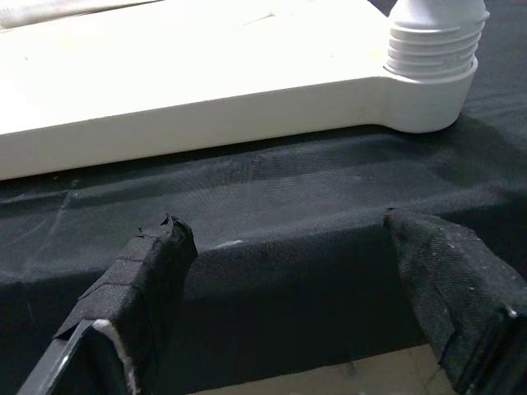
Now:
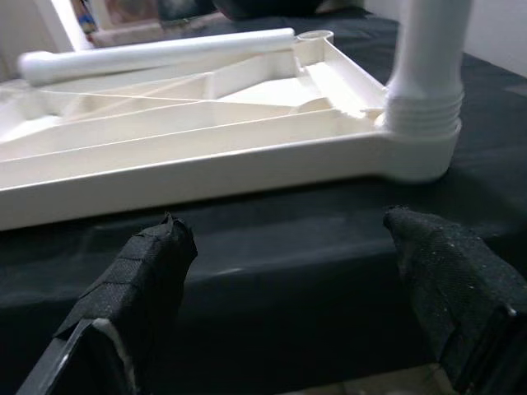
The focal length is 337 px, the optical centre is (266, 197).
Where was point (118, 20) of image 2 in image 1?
out of view
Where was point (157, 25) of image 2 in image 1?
out of view
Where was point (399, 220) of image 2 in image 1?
on the gripper
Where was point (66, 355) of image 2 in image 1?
on the gripper
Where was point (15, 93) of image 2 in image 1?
out of view
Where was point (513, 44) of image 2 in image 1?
out of view
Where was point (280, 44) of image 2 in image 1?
out of view
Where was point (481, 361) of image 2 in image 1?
on the gripper
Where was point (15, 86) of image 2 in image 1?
out of view
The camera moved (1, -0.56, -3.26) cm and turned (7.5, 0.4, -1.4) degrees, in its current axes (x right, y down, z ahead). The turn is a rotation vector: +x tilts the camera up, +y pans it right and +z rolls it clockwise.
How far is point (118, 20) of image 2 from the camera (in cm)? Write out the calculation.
Same point in image 1: out of view, so can't triangulate
Estimated depth ≈ 105.5 cm
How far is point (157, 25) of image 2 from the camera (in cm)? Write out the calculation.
Same point in image 1: out of view, so can't triangulate
Estimated depth ≈ 105.1 cm
